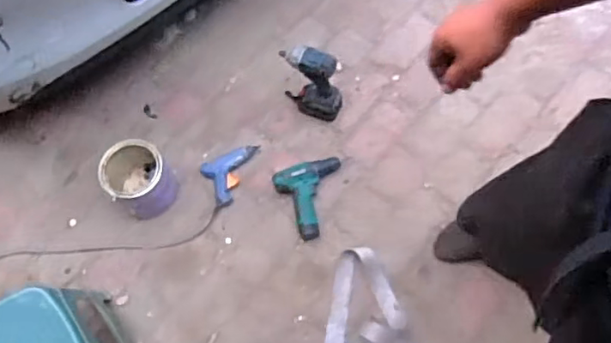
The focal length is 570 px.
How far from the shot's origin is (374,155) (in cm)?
154.5

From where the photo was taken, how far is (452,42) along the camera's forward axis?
0.660 m

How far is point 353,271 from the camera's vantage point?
4.708 ft

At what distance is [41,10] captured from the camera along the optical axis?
124.0cm

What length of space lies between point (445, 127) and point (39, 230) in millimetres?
1121

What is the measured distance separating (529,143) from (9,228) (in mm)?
1414

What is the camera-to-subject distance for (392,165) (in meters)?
1.536

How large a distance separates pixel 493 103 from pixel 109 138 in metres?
1.080

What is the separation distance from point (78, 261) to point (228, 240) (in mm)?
386

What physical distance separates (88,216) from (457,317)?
989mm

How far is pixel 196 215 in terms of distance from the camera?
152.9 centimetres

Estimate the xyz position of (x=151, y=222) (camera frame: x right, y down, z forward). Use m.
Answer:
(-0.406, 0.135, 1.511)

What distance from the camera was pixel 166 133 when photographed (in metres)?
1.608

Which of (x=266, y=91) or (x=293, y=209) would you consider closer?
(x=293, y=209)

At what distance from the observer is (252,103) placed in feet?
5.499

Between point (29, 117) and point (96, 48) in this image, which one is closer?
point (96, 48)

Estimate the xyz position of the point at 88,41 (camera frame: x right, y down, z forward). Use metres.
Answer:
(-0.512, -0.307, 1.356)

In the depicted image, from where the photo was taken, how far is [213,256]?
1.489 m

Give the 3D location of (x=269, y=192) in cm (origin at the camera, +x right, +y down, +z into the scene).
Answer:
(-9.7, 5.6, 153.1)

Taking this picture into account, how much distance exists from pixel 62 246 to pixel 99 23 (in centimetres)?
57.9
